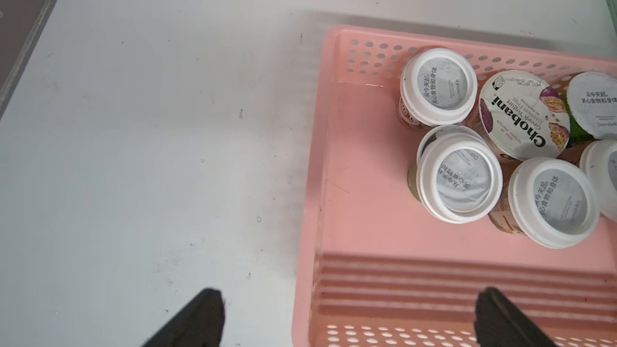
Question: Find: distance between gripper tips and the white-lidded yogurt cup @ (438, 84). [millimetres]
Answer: 223 mm

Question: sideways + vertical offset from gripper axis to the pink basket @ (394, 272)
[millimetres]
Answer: right: 43 mm, down: 155 mm

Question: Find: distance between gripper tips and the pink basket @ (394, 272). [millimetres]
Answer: 210 mm

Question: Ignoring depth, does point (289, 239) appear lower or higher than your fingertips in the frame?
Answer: higher

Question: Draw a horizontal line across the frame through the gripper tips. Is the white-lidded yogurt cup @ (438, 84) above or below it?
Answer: above

